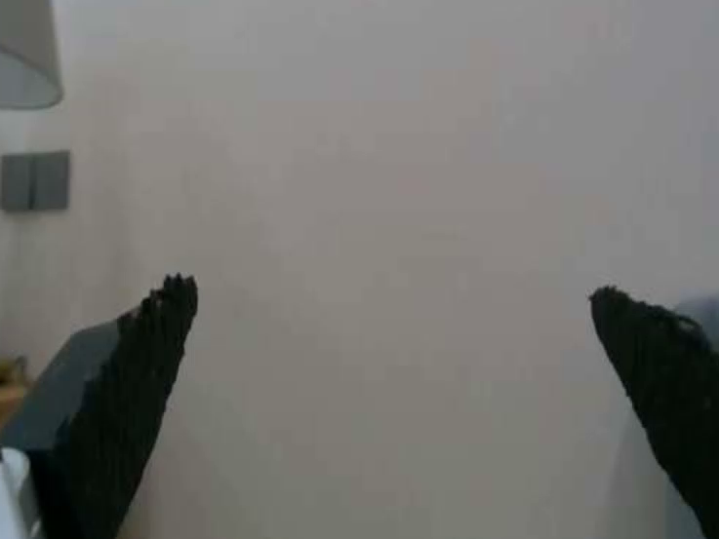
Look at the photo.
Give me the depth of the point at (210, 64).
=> about 88.4 cm
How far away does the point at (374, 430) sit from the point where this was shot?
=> about 74.7 cm
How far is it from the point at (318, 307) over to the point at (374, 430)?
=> about 17.5 cm
